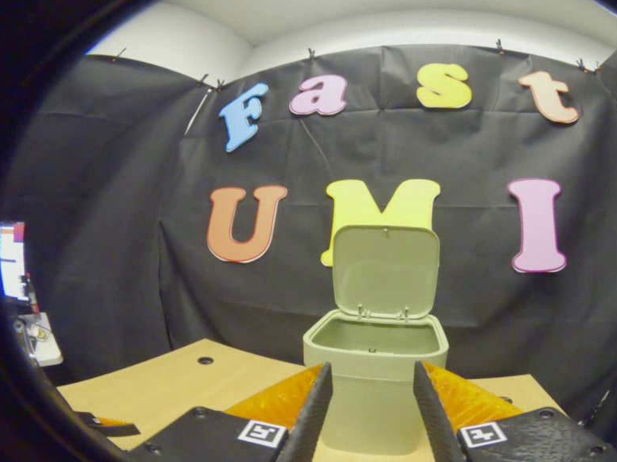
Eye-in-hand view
camera-to-surface at column 330, row 165 minus camera-to-bin at column 374, row 373? -> 56.6 centimeters.
How much larger is the depth of the surface at column 310, row 110 than that of the lid at column 386, row 271? -> 43.2 centimeters.
How far from the camera would you say the surface at column 211, row 265 is? -> 90.5 centimeters.
Need to know the nearer one: the surface at column 413, row 157 or the surface at column 518, row 322. -> The surface at column 518, row 322.
Range to the surface at column 479, row 246? -> 57.5 centimeters.
